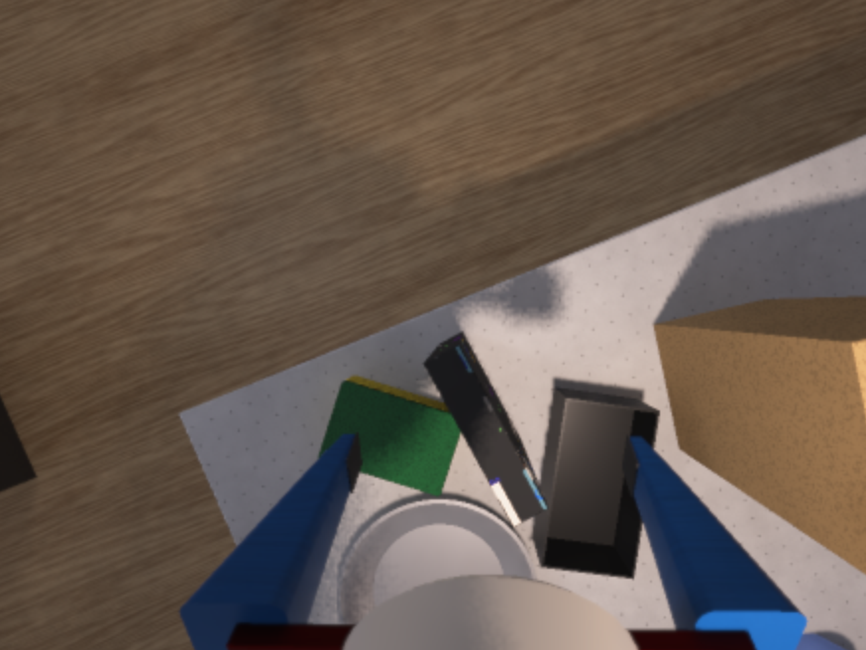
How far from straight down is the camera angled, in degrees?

4 deg

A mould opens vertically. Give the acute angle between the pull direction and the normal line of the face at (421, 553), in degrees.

0 deg

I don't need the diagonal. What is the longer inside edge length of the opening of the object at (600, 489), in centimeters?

12.6cm

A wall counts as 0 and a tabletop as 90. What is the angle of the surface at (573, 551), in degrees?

0 deg

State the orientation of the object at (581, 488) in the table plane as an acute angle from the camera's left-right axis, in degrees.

82 deg

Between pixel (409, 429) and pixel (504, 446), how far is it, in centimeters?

13.5cm

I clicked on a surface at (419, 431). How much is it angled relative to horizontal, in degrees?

0 deg

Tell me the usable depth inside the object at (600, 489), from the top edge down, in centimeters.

5.1cm

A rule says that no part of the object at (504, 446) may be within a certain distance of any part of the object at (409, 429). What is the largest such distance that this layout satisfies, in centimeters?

0.8cm

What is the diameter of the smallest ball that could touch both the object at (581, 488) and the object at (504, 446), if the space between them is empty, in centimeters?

2.2cm

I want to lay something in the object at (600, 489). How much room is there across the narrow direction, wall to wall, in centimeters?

6.8cm

